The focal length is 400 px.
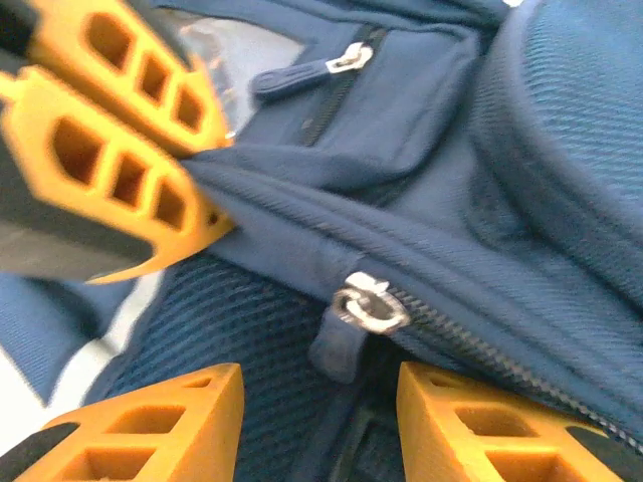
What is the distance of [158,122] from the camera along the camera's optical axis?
8.6 centimetres

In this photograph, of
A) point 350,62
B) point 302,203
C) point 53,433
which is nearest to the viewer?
point 53,433

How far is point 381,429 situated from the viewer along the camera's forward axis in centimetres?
9.6

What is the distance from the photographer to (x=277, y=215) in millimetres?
86

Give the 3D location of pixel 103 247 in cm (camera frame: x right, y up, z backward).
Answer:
(-4.0, -0.2, -7.4)

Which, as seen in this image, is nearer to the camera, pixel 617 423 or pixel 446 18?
pixel 617 423

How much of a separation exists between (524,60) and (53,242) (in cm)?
9.4

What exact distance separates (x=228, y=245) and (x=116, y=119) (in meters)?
0.043

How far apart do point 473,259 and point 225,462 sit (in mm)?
63

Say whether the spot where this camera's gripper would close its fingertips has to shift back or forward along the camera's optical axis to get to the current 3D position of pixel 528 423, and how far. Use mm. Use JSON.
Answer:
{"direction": "back", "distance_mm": 29}

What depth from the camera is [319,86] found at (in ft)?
0.452

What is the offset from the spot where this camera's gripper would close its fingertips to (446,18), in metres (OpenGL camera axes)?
(0.045, 0.113, -0.047)

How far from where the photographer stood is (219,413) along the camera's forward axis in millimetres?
75

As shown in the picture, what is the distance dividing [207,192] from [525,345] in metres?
0.073

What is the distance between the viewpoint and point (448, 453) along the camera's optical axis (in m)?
0.060

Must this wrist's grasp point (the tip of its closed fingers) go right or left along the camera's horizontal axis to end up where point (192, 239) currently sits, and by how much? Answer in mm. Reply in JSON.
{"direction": "left", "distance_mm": 31}

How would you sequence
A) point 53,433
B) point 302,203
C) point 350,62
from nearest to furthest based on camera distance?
point 53,433, point 302,203, point 350,62

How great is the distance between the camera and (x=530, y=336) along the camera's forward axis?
6.6 centimetres

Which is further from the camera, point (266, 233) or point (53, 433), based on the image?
point (266, 233)

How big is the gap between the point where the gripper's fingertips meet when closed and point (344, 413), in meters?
0.012

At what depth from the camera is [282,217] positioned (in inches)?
3.35

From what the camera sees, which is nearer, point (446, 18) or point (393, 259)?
point (393, 259)

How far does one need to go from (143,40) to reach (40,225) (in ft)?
0.150

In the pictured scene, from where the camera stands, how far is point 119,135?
7.6 centimetres

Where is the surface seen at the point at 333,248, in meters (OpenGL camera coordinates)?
(0.003, -0.002, -0.079)

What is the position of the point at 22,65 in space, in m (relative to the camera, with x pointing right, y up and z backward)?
(-0.051, 0.030, -0.067)
